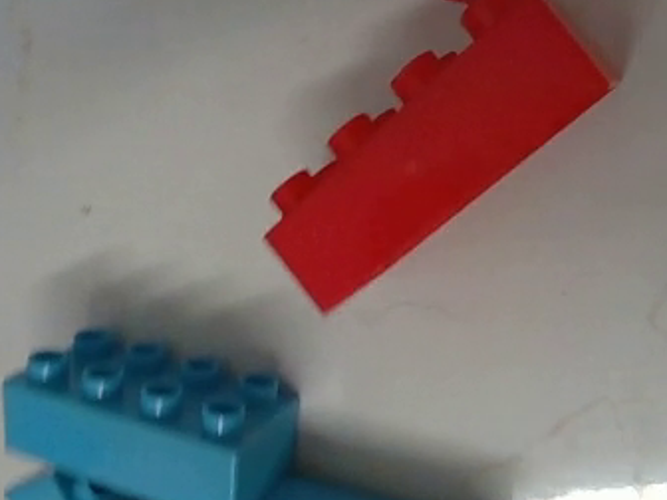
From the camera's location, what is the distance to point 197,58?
17.8cm

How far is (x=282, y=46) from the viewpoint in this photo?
16.9 cm

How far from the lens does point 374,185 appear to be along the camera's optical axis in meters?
0.136

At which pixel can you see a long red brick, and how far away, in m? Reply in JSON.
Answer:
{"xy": [437, 173], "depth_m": 0.131}

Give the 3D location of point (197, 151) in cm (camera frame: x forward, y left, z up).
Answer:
(18.3, 3.1, 2.3)

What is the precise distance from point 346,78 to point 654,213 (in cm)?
6.7

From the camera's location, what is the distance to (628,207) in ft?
0.489

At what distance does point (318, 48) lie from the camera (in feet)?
0.546

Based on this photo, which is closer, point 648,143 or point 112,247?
point 648,143

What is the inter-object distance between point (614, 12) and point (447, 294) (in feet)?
0.209

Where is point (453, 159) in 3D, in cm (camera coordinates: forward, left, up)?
(12.9, -2.0, 1.5)

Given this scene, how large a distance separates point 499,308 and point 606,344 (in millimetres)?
23

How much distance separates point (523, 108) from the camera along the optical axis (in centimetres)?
12.3

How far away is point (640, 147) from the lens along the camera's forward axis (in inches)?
5.75

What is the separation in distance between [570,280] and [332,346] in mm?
56

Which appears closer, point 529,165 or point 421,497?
point 529,165

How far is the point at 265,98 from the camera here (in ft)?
0.569

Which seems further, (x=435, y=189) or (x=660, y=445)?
(x=660, y=445)
